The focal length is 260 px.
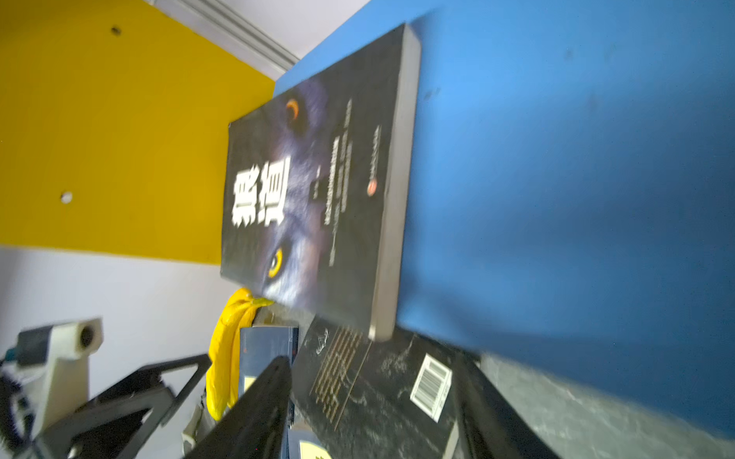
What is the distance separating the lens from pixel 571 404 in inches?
7.19

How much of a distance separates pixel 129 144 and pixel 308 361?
0.281 meters

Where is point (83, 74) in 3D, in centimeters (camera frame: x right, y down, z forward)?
(-21.3, -10.9, 19.5)

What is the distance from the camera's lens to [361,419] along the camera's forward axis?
0.864 ft

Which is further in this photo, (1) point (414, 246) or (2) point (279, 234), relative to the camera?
(2) point (279, 234)

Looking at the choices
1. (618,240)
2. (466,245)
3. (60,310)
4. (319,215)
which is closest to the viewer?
(618,240)

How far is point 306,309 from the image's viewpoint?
0.154m

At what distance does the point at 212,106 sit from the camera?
256 millimetres

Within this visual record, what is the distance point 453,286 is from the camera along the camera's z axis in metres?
0.107

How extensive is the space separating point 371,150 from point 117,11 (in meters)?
0.249

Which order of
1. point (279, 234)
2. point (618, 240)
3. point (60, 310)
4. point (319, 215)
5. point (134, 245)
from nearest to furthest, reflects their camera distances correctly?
point (618, 240) < point (319, 215) < point (279, 234) < point (134, 245) < point (60, 310)

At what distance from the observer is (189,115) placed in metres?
0.243

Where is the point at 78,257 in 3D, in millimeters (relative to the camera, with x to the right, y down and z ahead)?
(-509, 45, 469)

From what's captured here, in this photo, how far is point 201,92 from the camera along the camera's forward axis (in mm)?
248

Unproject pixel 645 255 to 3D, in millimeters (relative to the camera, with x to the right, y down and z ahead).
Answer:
(75, 7, 70)

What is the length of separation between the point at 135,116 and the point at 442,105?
0.816ft

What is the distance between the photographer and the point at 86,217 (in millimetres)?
200

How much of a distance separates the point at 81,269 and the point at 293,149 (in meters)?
0.552

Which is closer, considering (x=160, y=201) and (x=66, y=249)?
(x=66, y=249)

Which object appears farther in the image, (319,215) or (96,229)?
(96,229)

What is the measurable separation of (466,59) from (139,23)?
27.0 cm

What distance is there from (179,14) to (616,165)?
696 mm

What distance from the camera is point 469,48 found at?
0.388 ft
